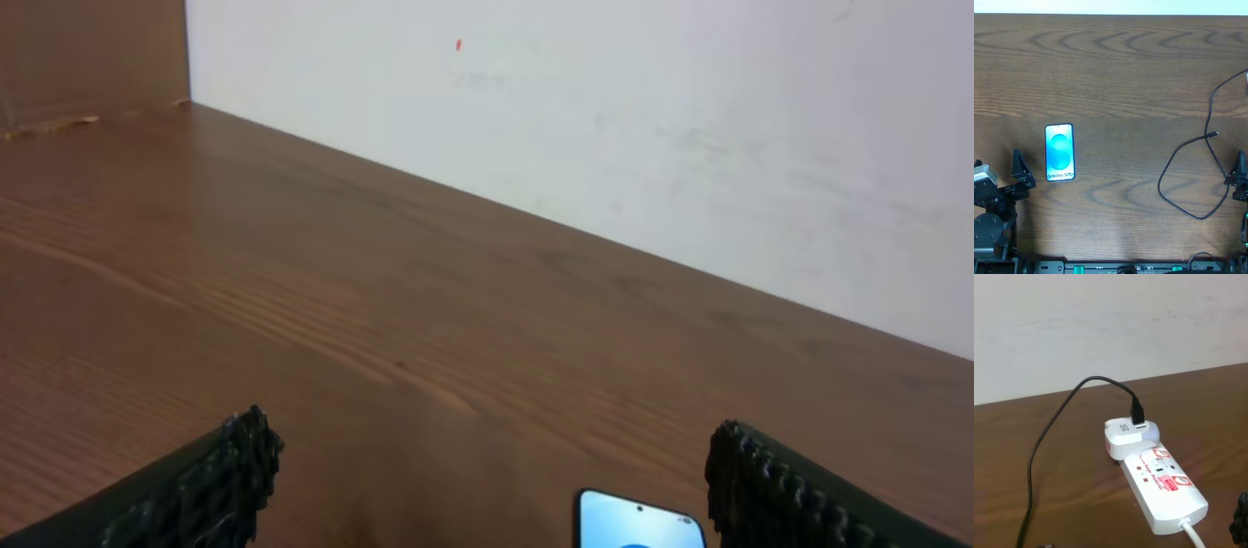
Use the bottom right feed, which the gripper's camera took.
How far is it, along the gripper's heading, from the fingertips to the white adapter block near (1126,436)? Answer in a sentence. Depth-wise, along the approach, the white adapter block near (1126,436) lies in front of the fingers by 24.0 centimetres.
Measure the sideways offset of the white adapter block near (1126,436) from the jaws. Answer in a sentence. To be in line with the white adapter block near (1126,436), the fingertips should slide 4.2 centimetres to the right.
